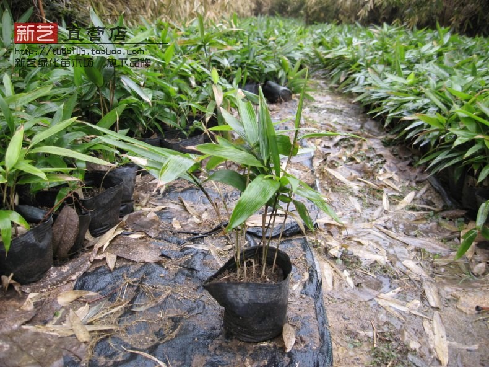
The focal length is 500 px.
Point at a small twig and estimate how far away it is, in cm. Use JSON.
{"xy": [145, 356], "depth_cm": 79.4}
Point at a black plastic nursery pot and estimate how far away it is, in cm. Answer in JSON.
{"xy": [252, 299], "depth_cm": 78.5}
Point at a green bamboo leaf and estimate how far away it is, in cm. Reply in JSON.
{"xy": [268, 135], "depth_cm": 73.1}
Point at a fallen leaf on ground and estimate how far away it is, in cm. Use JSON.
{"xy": [440, 339], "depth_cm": 88.1}
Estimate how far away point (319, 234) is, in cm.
115.6
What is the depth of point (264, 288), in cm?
77.9
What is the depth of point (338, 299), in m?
0.962
